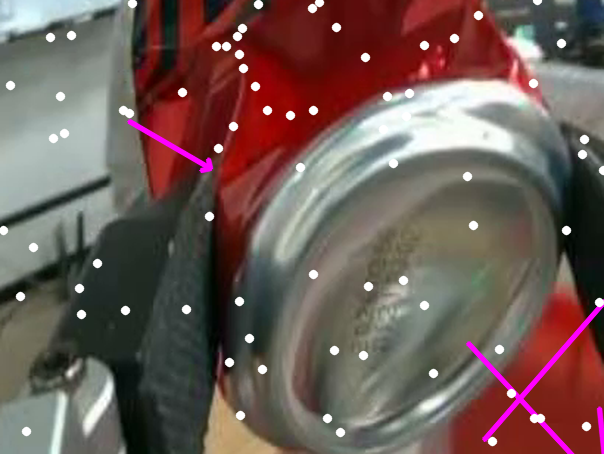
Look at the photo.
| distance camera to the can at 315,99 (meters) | 0.12 |
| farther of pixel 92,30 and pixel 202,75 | pixel 92,30 |
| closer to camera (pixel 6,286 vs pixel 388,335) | pixel 388,335 |
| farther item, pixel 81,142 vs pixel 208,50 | pixel 81,142 |
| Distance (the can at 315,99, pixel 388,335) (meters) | 0.03 |
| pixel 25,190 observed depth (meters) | 2.71 |
